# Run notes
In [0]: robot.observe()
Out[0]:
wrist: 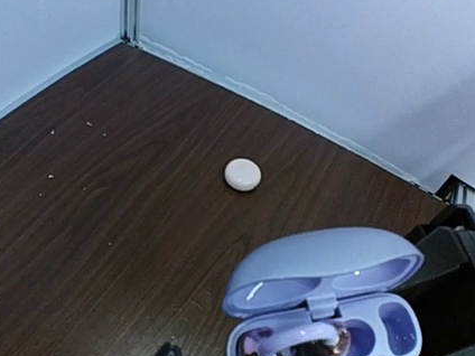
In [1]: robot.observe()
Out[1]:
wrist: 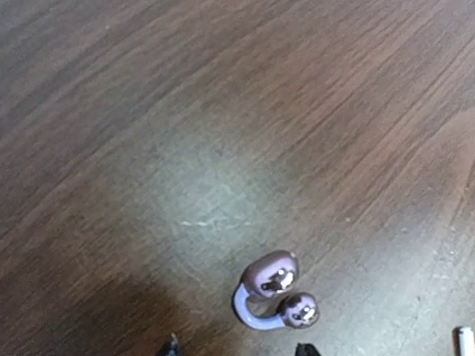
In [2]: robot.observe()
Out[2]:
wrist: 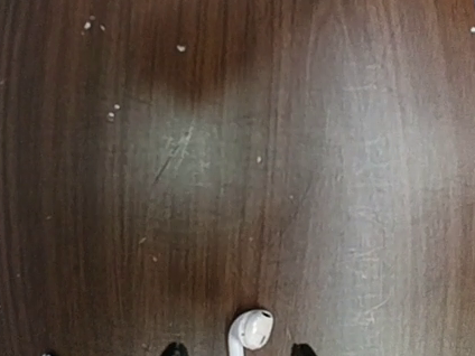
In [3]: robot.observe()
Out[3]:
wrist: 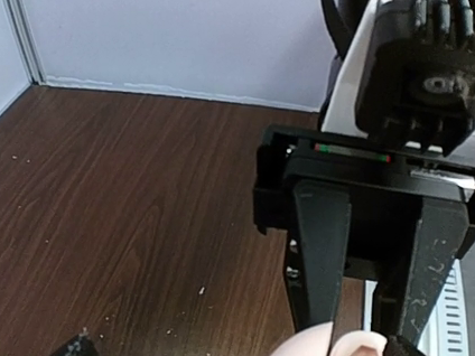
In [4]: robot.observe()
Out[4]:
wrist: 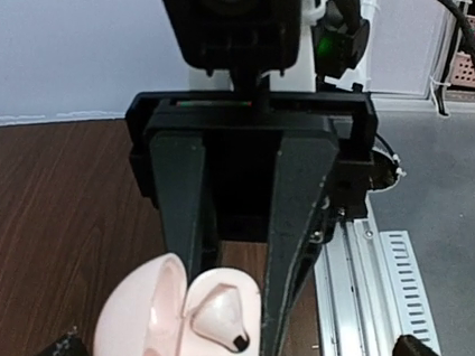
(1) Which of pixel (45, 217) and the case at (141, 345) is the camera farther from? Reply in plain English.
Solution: Farther: pixel (45, 217)
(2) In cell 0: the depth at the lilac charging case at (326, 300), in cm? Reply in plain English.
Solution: Looks like 11.0 cm.
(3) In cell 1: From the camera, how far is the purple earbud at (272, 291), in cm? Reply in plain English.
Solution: Looks like 12.2 cm.
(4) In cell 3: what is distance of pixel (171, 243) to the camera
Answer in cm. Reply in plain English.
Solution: It's 46.0 cm away.
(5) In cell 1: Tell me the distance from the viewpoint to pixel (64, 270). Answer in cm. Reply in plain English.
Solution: It's roughly 11.6 cm from the lens.
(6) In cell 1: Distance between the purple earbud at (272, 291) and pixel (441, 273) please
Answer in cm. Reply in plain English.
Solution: I'd say 7.6 cm.
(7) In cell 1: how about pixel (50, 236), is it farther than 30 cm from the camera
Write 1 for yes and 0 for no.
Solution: 0
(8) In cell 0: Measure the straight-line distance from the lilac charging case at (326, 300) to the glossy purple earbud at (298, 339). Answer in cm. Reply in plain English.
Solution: Looks like 2.1 cm.
